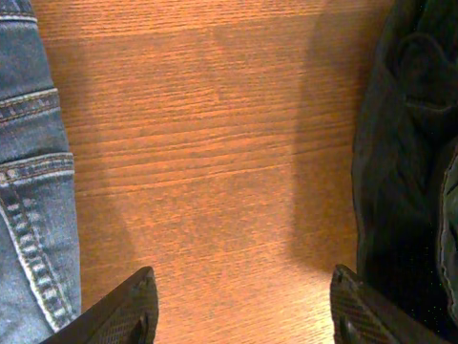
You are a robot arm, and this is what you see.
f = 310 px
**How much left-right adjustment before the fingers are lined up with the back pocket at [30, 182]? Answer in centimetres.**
Left: 11.5 centimetres

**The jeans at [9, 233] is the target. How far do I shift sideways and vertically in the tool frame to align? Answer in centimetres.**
Left: 12.1 centimetres, then down: 2.5 centimetres

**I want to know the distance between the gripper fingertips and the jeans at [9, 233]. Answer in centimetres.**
Roughly 13.6 centimetres

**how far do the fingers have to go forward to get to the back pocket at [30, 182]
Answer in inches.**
Roughly 2.9 inches

